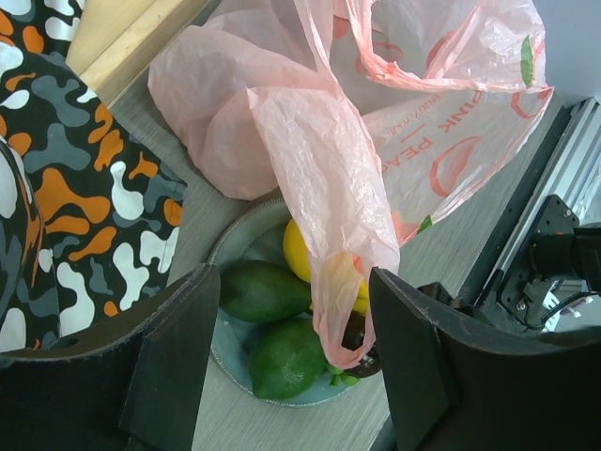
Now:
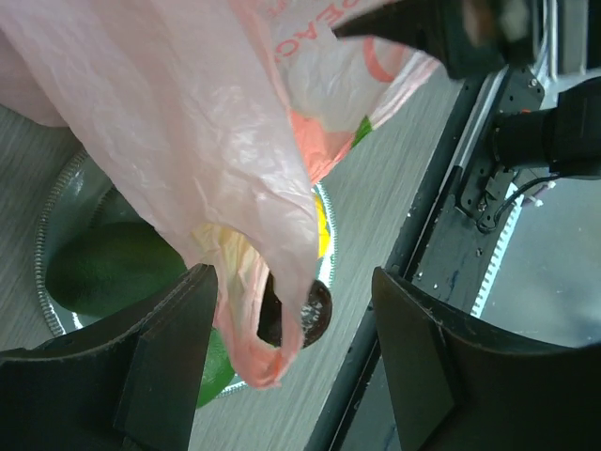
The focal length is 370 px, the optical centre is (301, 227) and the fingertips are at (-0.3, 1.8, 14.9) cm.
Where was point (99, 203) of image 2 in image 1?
[246, 247]
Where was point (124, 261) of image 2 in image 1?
[264, 281]
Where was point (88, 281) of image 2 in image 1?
[243, 289]
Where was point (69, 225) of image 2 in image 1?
[228, 257]
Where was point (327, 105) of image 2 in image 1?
[403, 206]
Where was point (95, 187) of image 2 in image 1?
[247, 237]
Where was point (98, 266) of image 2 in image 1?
[250, 281]
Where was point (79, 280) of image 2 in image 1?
[237, 288]
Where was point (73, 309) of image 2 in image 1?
[224, 309]
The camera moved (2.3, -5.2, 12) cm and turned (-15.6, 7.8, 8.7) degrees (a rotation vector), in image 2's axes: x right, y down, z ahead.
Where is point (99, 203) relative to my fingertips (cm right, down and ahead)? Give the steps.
Match in image 1: (246, 247)
Lens distortion: small
Corrected for the turn = (246, 247) rotated by (15.6, -7.8, -8.7) degrees = (187, 157)
Parallax in x = 187 − 99 = 88 px
Pixels from centre = 187 − 301 = -114 px
Depth = (focal length × move right − pixels from centre × move ahead) / parallax = (370 × 2.3 − (-114) × 12) / 88 = (851 − (-1368)) / 88 = 2219 / 88 = 25.2 cm
Right of the camera ≈ -13.9 cm
Down from the camera ≈ -1.7 cm
Offset = (right, down, depth) − fingertips = (-13.9, -1.7, 25.2) − (-0.3, 1.8, 14.9) = (-13.6, -3.5, 10.3) cm
If I closed now, would that point be between the fingertips? no
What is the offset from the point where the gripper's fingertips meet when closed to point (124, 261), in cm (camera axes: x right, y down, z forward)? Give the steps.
Match in image 1: (264, 281)
Lens distortion: small
Corrected for the turn = (264, 281) rotated by (15.6, -7.8, -8.7) degrees = (213, 189)
Parallax in x = 213 − 124 = 89 px
Pixels from centre = 213 − 301 = -88 px
Depth = (focal length × move right − pixels from centre × move ahead) / parallax = (370 × 2.3 − (-88) × 12) / 89 = (851 − (-1056)) / 89 = 1907 / 89 = 21.4 cm
Right of the camera = (x − centre x) × depth / focal length = (124 − 301) × 21.4 / 370 = -10.2 cm
Down from the camera = (y − centre y) × depth / focal length = (261 − 227) × 21.4 / 370 = 2.0 cm
Offset = (right, down, depth) − fingertips = (-10.2, 2.0, 21.4) − (-0.3, 1.8, 14.9) = (-9.9, 0.2, 6.5) cm
If I closed now, would that point be between the fingertips? no
